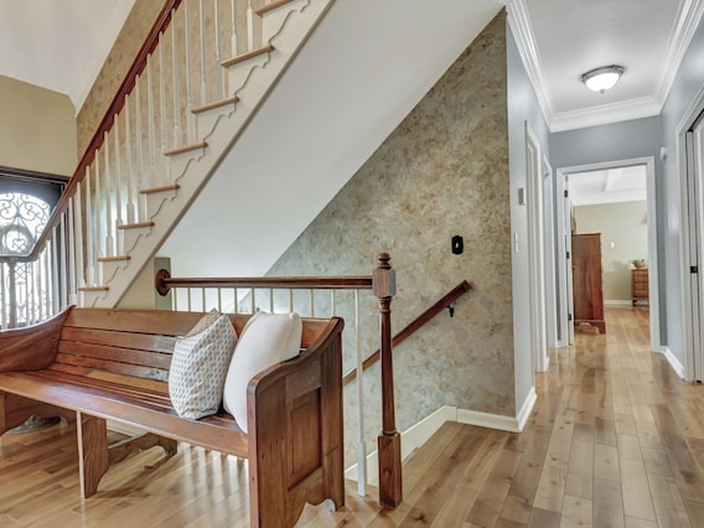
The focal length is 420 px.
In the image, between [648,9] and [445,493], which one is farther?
[648,9]

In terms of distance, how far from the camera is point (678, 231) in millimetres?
3633

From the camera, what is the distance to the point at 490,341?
2572 millimetres

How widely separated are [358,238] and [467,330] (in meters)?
1.02

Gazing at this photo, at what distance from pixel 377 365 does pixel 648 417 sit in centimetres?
174

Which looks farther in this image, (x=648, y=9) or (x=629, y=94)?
(x=629, y=94)

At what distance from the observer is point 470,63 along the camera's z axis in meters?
2.62

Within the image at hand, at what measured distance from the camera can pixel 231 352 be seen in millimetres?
1790

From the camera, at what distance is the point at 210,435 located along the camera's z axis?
152 cm

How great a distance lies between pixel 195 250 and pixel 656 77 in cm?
427

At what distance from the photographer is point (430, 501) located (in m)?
1.76

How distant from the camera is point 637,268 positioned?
29.7 feet

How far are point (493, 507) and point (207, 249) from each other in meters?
2.11

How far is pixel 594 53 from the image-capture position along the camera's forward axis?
3424mm

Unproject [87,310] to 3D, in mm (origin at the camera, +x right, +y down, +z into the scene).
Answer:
(-1639, 288, 2564)

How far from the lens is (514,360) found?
2512mm

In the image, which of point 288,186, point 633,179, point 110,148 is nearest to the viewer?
point 288,186

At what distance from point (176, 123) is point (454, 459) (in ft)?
7.51

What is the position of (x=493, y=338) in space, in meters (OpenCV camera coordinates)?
(0.85, 0.45, 2.56)

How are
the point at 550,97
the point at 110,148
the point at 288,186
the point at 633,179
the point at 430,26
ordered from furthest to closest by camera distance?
the point at 633,179 > the point at 550,97 > the point at 110,148 > the point at 288,186 > the point at 430,26

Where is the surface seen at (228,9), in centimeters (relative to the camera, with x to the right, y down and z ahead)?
(-96, -197, 325)

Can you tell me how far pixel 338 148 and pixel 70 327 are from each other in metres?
2.06

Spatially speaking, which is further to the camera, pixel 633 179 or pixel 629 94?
pixel 633 179
